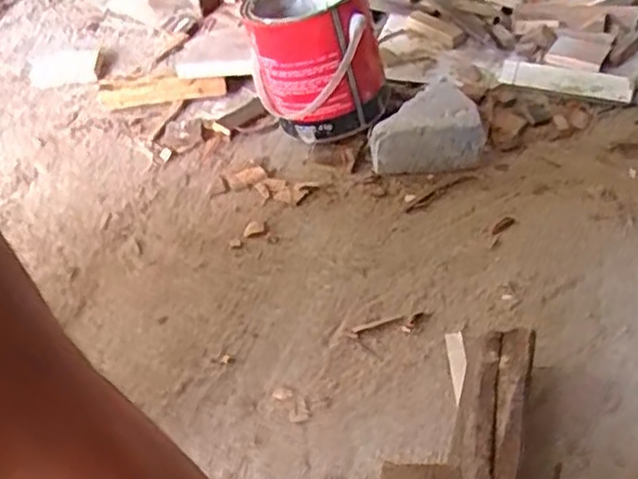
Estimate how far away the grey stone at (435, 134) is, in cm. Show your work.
Edge pixels: (369, 135), (487, 135)
Physical size: about 14.5 cm
Size in the image = 487 - 369 = 118 px
Focal length: about 670 px
Distance = focal length * physical size / size in the image = 670 * 14.5 / 118 = 82.3 cm
